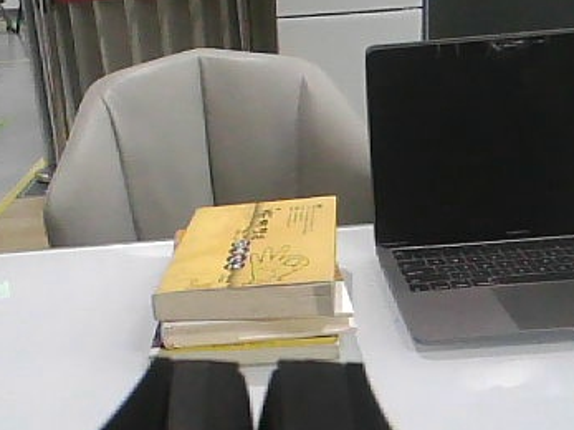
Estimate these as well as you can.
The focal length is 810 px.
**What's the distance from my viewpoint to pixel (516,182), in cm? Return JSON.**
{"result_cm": 84.3}

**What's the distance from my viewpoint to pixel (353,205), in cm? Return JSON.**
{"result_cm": 113.0}

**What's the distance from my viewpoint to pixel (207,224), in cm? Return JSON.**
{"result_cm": 78.7}

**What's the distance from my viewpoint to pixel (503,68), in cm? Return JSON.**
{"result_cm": 82.1}

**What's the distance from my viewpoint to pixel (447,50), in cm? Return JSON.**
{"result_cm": 81.6}

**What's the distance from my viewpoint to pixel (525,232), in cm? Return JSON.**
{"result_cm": 85.1}

